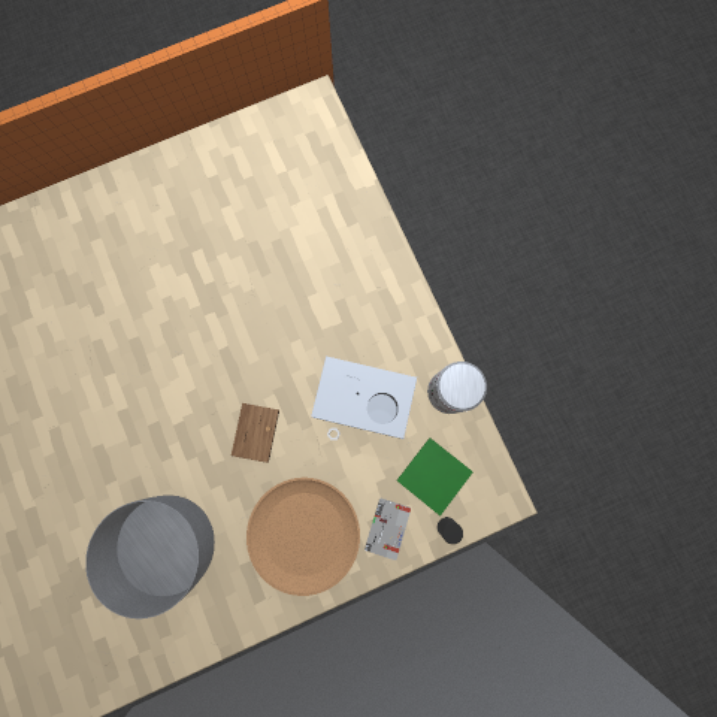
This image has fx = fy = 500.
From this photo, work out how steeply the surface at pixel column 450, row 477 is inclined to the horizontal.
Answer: 0 deg.
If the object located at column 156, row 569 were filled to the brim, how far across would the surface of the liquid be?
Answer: 0.159 meters.
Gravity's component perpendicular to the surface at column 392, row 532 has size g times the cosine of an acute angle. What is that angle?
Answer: 0 deg.
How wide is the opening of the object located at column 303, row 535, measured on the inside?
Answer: 0.172 meters.
